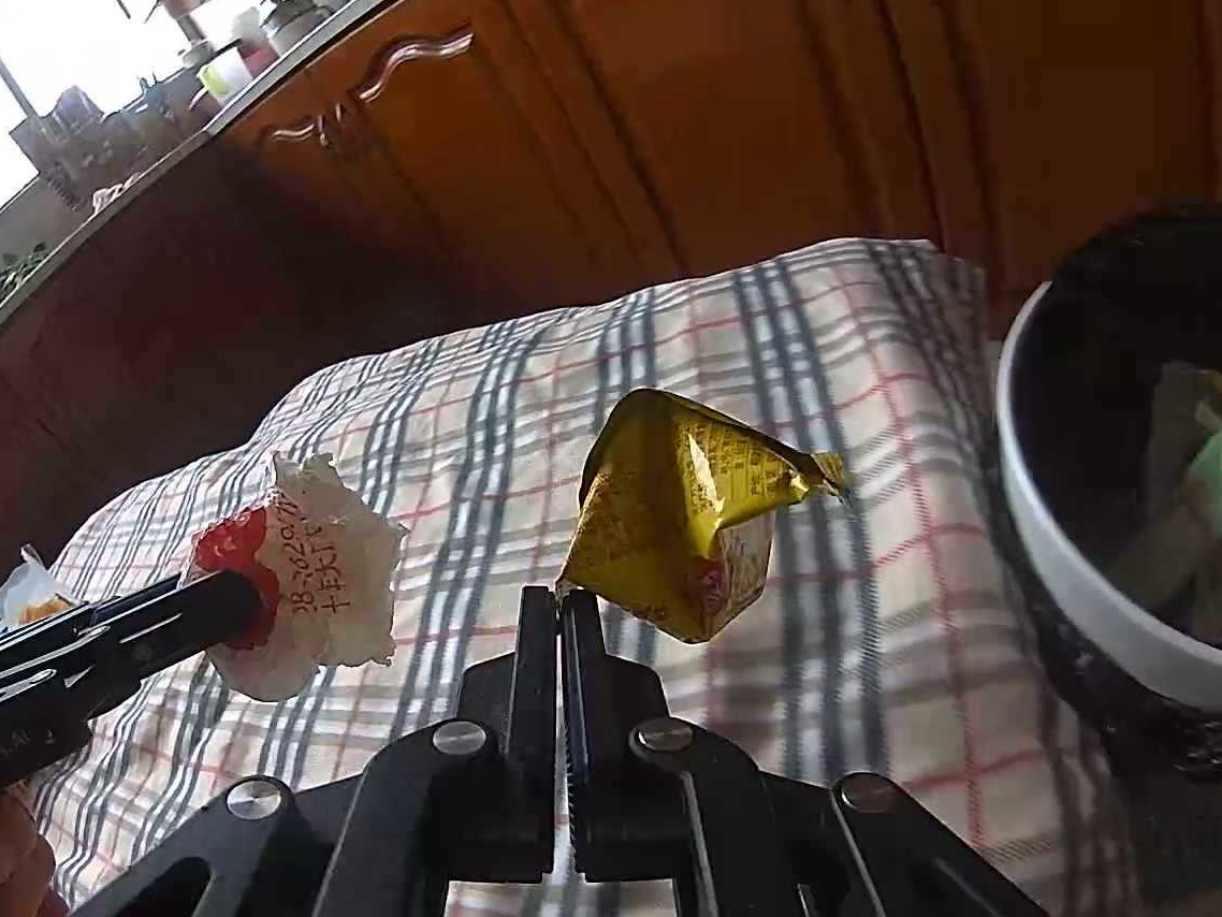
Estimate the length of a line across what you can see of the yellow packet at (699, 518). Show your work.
True size ~ 4.7 cm
Edge pixels: (657, 630), (737, 420)
Size in pixels = sqrt((737 - 657)**2 + (630 - 420)**2) = 225 px
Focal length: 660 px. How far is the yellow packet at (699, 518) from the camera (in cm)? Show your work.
Distance from the camera = focal length * true size / size in pixels = 660 * 4.7 / 225 = 13.8 cm
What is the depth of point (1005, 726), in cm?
12.5
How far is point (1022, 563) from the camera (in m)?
0.156
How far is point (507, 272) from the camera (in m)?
1.096
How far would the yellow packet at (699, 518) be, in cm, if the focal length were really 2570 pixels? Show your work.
Distance from the camera = focal length * true size / size in pixels = 2570 * 4.7 / 225 = 53.7 cm
